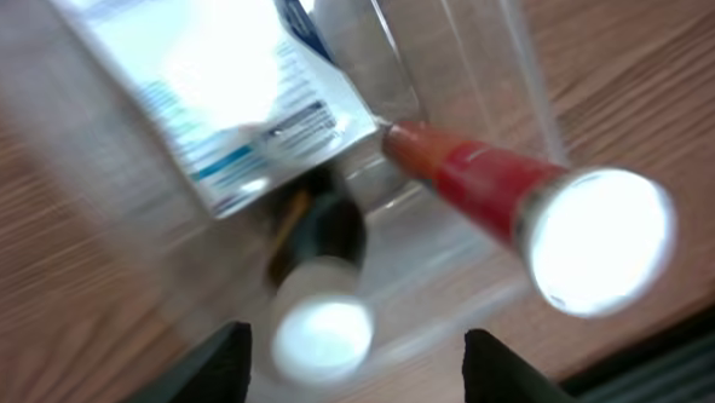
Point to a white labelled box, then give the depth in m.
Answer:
[228,87], 0.157 m

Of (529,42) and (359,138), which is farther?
(529,42)

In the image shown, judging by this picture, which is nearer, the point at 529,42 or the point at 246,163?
the point at 246,163

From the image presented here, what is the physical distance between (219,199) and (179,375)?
113mm

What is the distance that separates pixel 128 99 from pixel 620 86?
0.881 feet

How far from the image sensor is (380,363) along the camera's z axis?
262 mm

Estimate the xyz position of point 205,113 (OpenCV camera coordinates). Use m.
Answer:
(-0.061, -0.036, 0.158)

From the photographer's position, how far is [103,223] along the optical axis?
208 mm

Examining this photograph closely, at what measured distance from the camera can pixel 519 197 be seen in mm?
97

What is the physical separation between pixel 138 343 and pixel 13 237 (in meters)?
0.087

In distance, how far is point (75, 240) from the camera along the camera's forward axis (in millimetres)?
208

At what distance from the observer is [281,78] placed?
0.159 m

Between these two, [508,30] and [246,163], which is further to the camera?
[508,30]

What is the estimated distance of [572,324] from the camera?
27.7 centimetres

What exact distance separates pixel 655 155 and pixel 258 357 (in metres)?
0.281

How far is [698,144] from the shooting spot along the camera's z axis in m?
0.247

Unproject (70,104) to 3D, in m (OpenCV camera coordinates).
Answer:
(-0.140, -0.047, 0.189)

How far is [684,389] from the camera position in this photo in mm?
291

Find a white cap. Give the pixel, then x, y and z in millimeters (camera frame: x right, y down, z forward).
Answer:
(321, 312), at (-10, 31, 109)
